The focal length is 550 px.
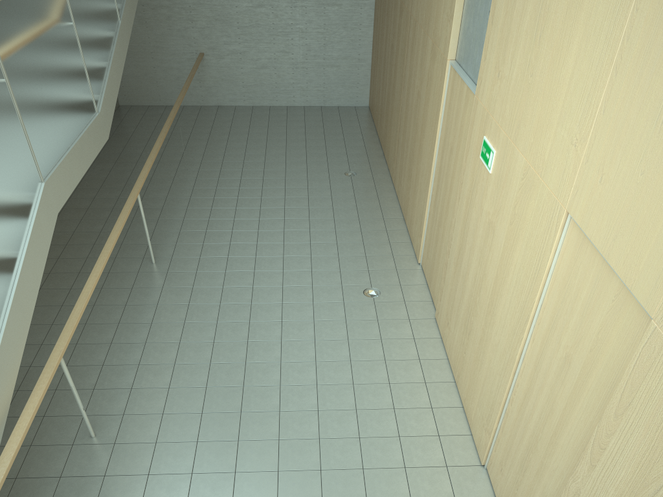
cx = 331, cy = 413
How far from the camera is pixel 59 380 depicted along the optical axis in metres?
4.85

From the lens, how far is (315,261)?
21.0ft

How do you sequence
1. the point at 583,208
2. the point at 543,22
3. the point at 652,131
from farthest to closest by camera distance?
the point at 543,22 → the point at 583,208 → the point at 652,131

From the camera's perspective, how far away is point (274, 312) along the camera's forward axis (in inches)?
222

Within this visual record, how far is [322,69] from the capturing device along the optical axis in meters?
10.1

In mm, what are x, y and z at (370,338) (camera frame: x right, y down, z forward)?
(381, -724, 5356)

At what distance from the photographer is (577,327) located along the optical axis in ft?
9.07

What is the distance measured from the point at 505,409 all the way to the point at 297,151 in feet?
22.3

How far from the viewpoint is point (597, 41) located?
2.47m

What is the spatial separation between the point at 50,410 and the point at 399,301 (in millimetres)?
3492

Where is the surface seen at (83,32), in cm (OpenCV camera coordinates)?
(-211, -324, 468)

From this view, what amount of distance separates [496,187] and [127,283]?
402 centimetres

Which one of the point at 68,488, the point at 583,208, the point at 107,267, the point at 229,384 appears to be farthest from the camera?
the point at 107,267

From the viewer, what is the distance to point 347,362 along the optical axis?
5.10 metres

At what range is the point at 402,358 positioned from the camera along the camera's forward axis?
16.9 ft

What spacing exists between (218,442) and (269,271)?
2606 millimetres

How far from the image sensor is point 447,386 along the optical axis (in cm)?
489

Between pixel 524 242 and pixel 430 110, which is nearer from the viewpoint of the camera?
pixel 524 242

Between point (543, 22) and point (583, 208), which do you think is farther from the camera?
point (543, 22)

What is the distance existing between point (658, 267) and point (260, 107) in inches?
400

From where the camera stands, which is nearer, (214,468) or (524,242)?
(524,242)

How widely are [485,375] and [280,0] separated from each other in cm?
873

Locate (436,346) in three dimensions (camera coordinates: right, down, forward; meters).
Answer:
(1.01, -0.64, 5.29)
